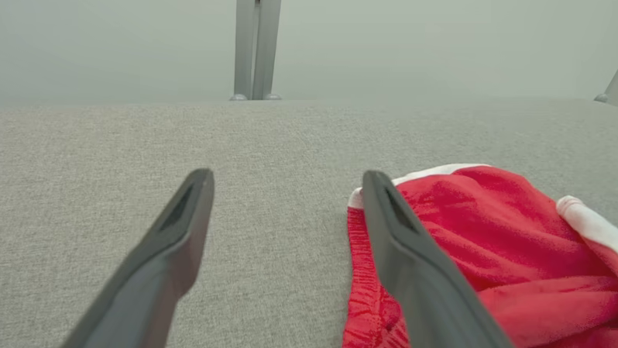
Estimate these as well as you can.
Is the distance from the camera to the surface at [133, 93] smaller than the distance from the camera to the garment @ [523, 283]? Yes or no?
no
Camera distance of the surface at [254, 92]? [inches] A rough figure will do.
29 in
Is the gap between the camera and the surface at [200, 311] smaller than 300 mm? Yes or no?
yes
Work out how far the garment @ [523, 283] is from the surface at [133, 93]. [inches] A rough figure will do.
26 in
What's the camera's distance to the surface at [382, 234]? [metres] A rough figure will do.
0.09 m
